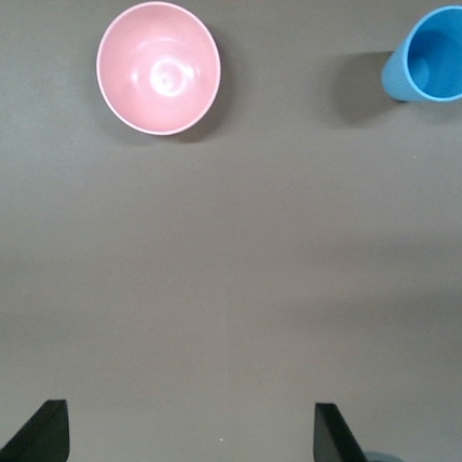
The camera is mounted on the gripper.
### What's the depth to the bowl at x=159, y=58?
~0.490 m

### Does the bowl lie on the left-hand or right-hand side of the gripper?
left

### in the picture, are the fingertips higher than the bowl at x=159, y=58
no

